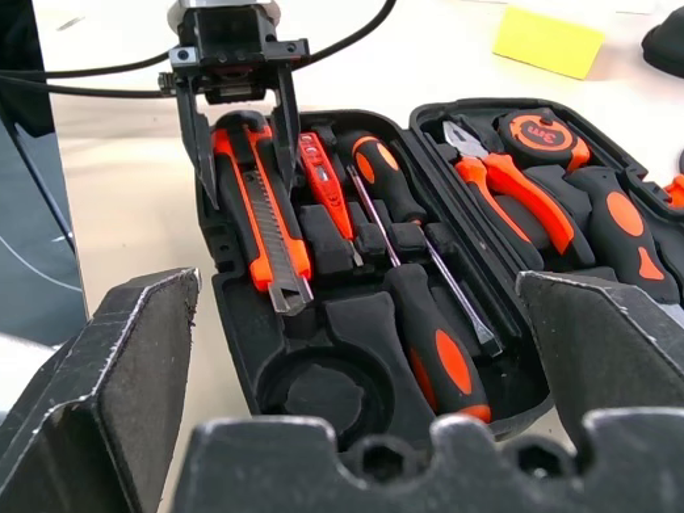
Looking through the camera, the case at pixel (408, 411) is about 8.4 in away.
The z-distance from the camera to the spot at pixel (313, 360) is 9.3 in.
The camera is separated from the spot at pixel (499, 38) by 21.6 in.
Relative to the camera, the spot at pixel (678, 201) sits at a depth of 13.7 in.
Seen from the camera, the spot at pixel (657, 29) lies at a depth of 23.0 in.
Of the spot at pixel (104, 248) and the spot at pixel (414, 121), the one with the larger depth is the spot at pixel (414, 121).
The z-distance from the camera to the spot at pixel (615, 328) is 2.8 in.
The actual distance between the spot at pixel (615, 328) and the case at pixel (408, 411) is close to 5.9 in.
